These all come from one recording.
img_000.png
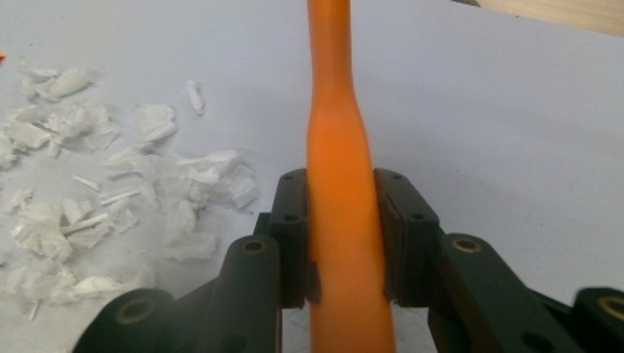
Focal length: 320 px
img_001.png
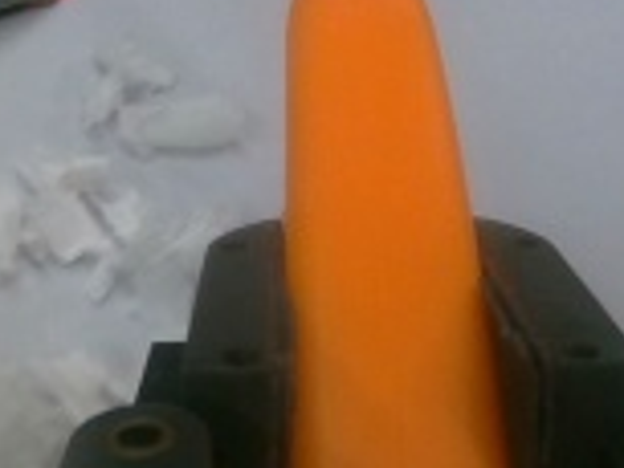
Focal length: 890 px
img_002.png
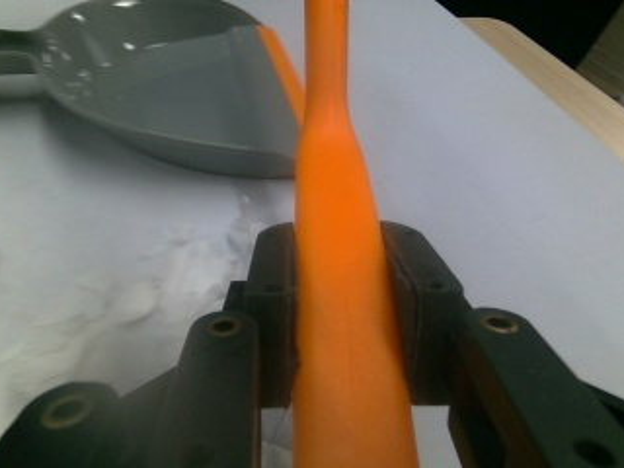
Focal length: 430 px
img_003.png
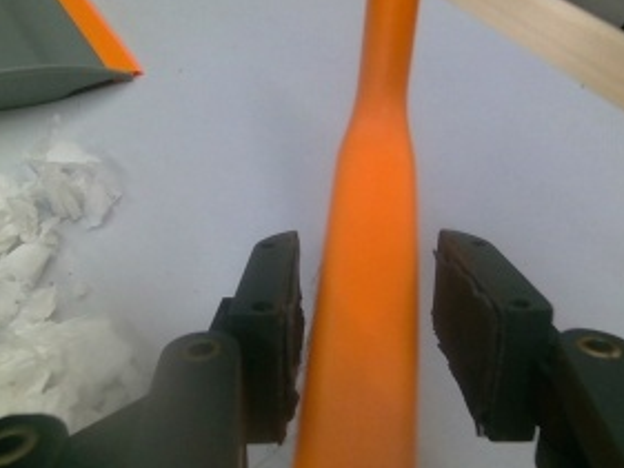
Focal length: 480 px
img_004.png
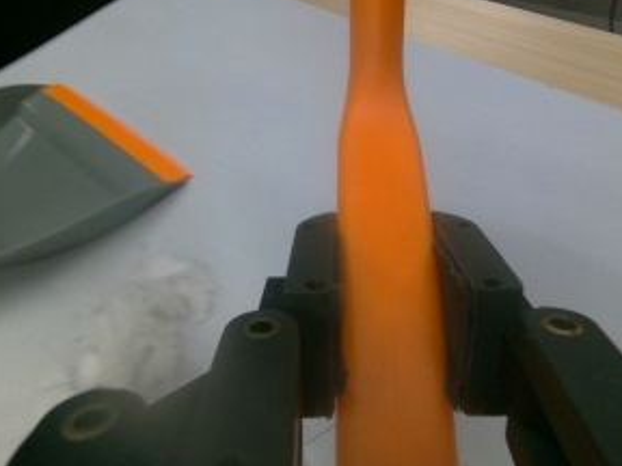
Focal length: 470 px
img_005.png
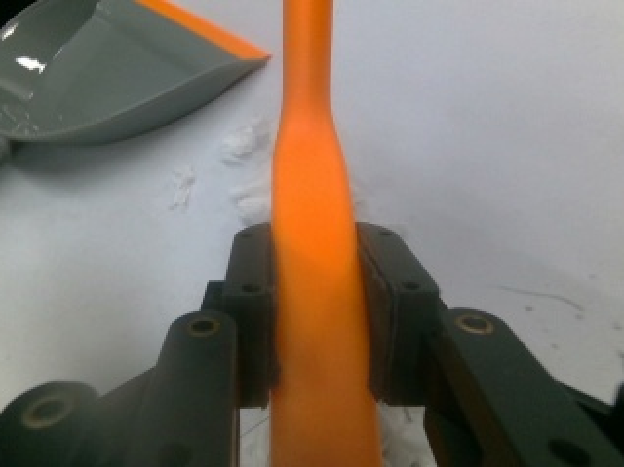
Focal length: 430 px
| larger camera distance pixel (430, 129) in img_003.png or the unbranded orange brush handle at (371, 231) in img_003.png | pixel (430, 129) in img_003.png |
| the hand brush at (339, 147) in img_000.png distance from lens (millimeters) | 94 |
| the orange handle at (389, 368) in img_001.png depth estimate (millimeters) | 82 |
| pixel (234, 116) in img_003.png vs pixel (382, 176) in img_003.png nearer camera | pixel (382, 176) in img_003.png |
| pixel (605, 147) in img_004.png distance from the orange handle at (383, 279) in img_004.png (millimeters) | 229 |
